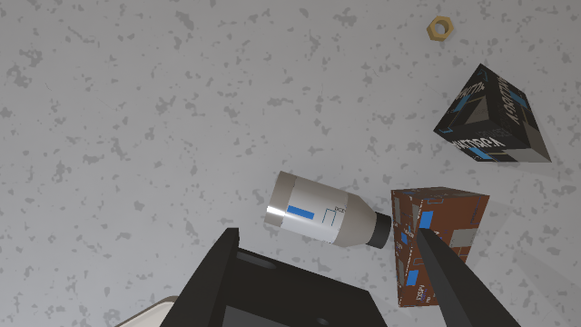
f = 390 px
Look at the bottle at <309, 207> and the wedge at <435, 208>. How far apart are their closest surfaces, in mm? 7
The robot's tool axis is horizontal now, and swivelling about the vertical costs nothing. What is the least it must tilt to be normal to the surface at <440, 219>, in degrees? 50
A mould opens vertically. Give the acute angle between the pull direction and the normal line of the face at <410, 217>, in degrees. 90
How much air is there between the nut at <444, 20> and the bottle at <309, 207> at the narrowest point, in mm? 160
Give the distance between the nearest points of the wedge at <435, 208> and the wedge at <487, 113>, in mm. 38
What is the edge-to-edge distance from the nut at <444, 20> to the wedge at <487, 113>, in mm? 40
